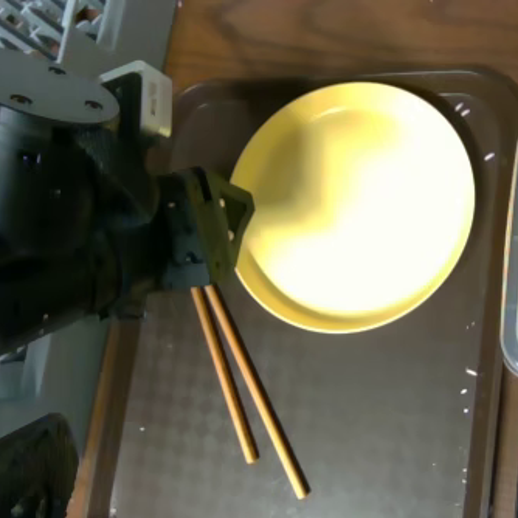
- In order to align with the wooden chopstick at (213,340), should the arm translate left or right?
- Should be left.
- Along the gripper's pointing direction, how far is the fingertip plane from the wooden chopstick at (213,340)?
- 26.5 centimeters along the approach axis.
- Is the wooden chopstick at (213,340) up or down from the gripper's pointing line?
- Move the gripper down.
